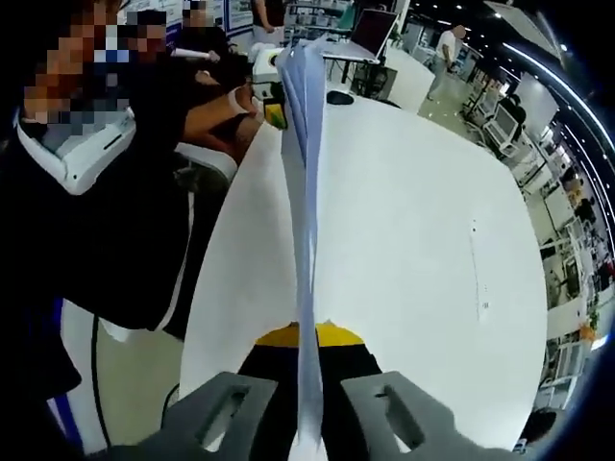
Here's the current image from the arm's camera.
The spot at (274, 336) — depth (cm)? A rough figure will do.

About 9 cm

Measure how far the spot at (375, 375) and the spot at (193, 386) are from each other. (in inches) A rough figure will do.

About 12 in

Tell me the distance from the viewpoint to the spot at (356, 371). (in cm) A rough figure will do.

About 6 cm

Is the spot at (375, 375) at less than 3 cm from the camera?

No

